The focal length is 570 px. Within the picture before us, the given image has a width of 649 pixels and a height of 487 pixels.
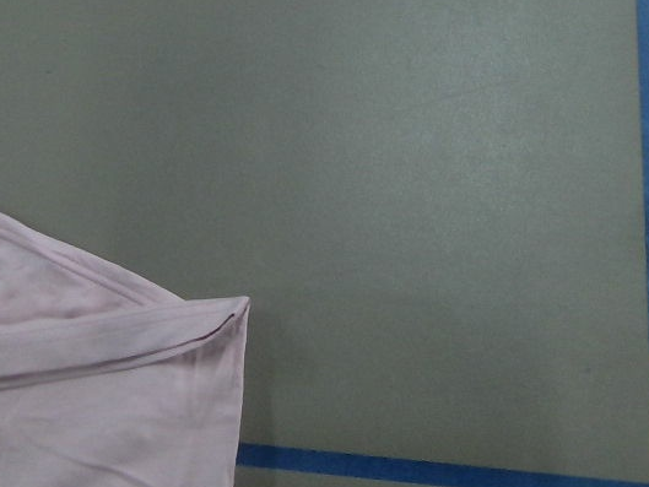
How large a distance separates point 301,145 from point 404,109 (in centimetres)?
5.8

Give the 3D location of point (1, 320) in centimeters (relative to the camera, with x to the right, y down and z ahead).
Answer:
(-15.8, 3.8, 28.1)

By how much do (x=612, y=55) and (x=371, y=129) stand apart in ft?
0.454

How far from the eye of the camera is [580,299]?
0.887 feet

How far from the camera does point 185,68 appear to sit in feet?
1.023

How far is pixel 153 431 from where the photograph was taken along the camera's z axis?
0.859 feet

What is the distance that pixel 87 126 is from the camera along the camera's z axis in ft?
1.002

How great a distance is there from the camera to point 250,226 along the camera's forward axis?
0.287m

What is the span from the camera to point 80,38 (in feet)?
1.049

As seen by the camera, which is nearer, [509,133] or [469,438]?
[469,438]

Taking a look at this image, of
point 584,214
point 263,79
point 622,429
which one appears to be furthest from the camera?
point 263,79

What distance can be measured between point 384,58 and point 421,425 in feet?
0.628

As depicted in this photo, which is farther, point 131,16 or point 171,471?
point 131,16

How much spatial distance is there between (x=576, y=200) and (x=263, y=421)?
0.615 ft

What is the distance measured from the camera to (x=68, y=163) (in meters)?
0.300

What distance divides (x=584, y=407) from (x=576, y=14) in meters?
0.211

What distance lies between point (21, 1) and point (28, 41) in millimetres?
28

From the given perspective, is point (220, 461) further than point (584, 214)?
No

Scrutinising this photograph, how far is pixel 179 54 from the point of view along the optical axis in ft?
1.031

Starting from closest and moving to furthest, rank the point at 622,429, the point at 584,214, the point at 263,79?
the point at 622,429, the point at 584,214, the point at 263,79

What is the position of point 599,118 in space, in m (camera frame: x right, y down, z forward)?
(0.144, -0.066, 0.295)

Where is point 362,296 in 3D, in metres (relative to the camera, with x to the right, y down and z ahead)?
(0.019, 0.026, 0.276)

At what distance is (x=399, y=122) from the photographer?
0.299 metres
